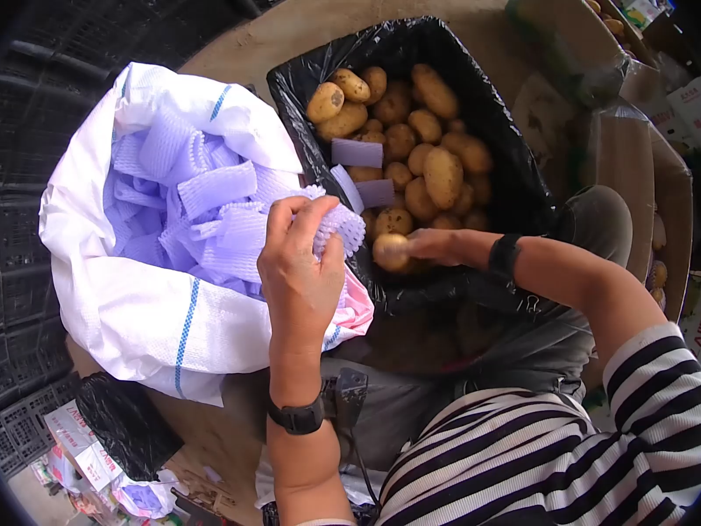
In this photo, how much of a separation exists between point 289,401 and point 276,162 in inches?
11.98

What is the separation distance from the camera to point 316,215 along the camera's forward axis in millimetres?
205

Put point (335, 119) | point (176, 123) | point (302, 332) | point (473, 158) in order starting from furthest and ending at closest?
point (335, 119) > point (473, 158) > point (176, 123) > point (302, 332)

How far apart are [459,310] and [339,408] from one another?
474 mm

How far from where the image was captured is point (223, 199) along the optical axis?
1.042ft

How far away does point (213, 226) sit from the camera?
0.973ft

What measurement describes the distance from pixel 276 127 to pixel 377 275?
10.94 inches

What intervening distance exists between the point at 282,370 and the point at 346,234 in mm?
138

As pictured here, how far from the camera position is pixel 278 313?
20.7cm

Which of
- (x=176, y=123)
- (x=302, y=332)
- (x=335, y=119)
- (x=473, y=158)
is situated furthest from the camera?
(x=335, y=119)

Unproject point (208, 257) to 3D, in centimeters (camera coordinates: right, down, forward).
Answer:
(-17.7, -0.7, 30.3)

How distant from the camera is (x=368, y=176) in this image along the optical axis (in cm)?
51.2

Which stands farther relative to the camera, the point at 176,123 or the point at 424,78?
the point at 424,78

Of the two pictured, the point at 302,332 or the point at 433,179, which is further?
the point at 433,179

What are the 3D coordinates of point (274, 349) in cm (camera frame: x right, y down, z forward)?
(-6.5, 7.4, 21.7)

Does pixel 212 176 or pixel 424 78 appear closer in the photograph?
pixel 212 176

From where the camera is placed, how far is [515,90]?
1.951 feet

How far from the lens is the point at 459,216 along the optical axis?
18.79 inches

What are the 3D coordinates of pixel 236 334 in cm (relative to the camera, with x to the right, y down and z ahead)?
(-12.2, 7.6, 26.2)

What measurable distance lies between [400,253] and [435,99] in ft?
1.075

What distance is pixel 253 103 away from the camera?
0.294 m

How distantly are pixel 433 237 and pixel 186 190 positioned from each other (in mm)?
327

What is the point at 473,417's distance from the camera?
0.779 feet
